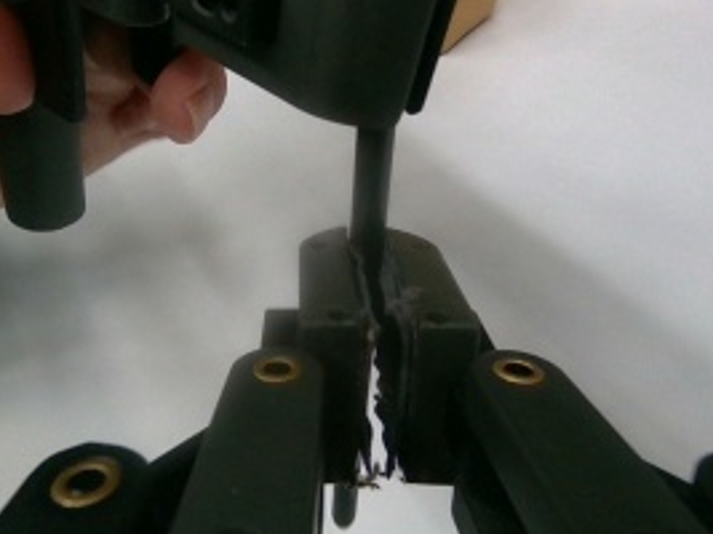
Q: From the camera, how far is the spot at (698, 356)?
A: 0.205 metres
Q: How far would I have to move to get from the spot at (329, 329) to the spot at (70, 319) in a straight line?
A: 0.248 metres
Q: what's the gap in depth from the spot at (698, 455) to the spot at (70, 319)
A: 0.093 metres
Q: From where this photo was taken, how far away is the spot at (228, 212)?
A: 0.299 metres
